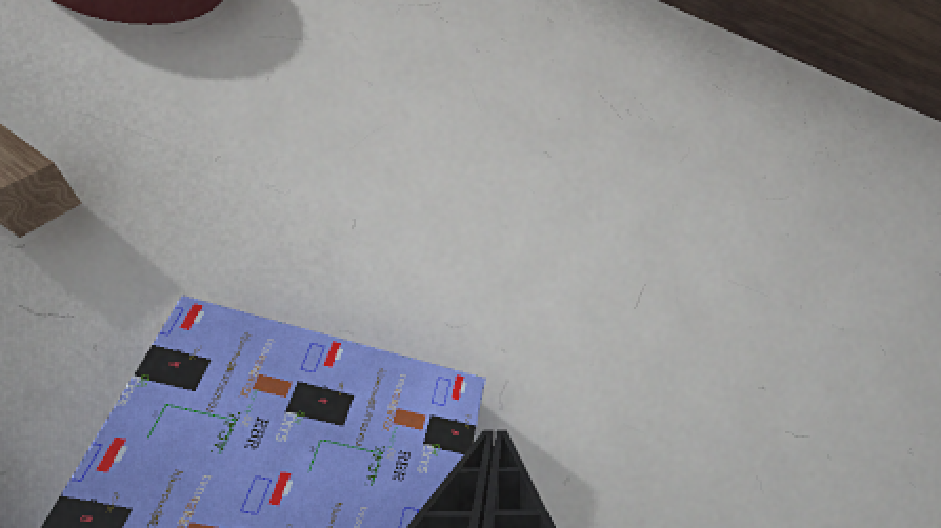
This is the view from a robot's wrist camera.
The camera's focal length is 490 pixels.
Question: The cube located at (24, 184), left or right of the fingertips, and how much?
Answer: Left 18.3 cm

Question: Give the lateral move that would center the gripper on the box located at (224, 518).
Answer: Left 8.9 cm

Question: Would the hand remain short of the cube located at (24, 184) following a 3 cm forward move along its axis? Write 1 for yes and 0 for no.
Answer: 1

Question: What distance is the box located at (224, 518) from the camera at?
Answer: 16.0 cm

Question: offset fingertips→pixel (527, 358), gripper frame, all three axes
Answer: Right 1.2 cm, up 0.6 cm, forward 9.3 cm

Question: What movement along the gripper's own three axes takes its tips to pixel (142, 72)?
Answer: Left 18.9 cm, up 15.3 cm, forward 12.0 cm

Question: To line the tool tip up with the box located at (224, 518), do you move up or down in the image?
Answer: Down

